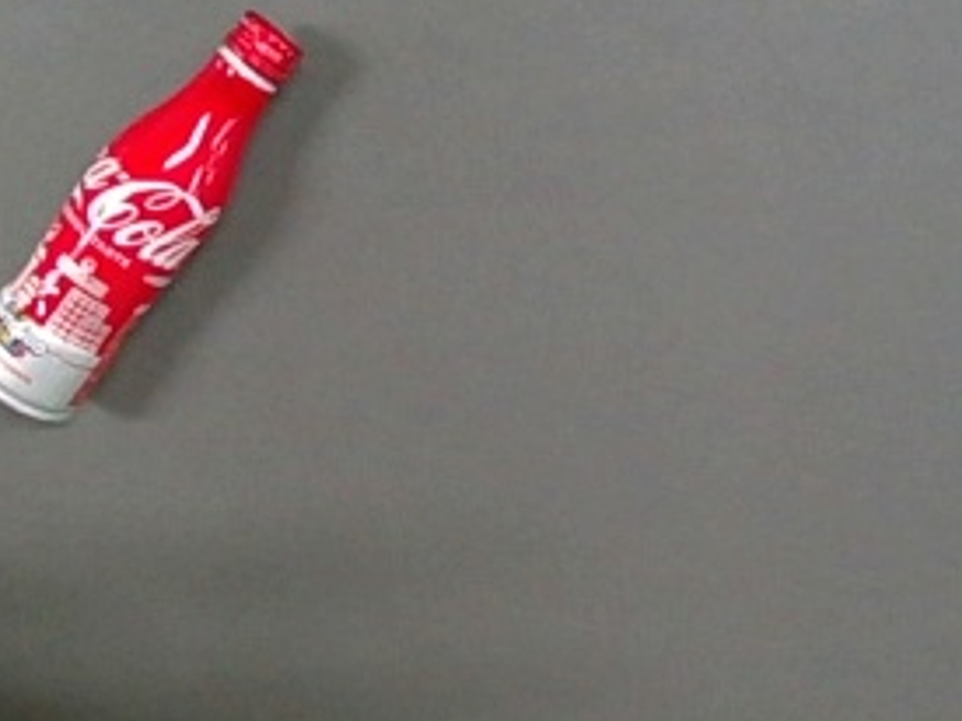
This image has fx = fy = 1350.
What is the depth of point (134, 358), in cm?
58.8
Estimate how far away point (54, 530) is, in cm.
60.3
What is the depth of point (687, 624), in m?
0.611
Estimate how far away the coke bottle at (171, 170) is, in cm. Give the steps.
Physical size ≈ 18.3 cm
Edge pixels: (1, 398), (278, 28)
Size in pixels = √((278 − 1)² + (398 − 28)²) = 462 px
Distance from the camera = focal length × physical size / size in pixels = 1350 × 18.3 / 462 = 53.5 cm
